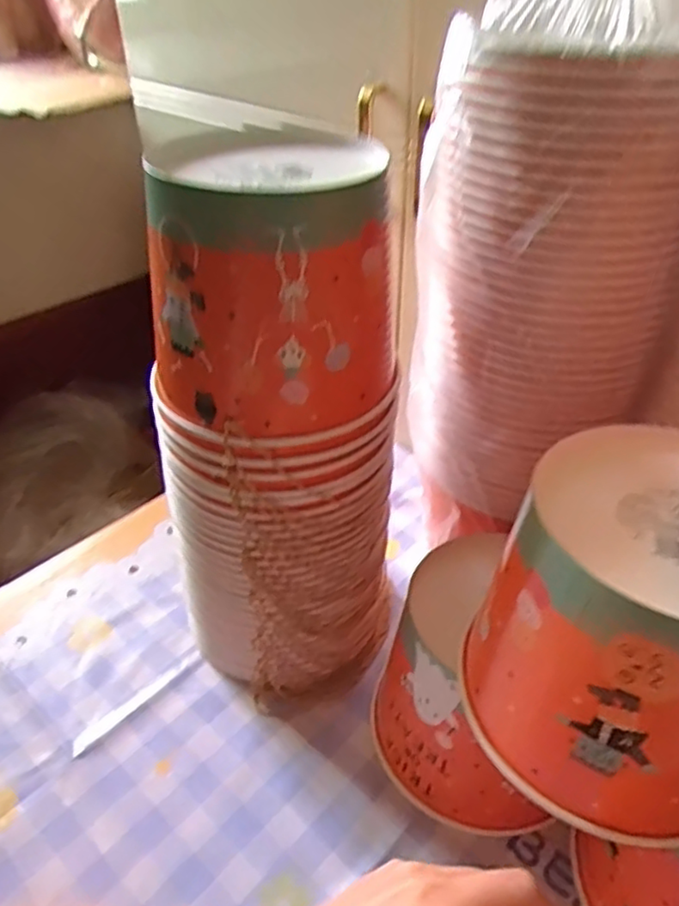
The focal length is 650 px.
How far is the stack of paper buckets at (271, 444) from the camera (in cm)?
44.2
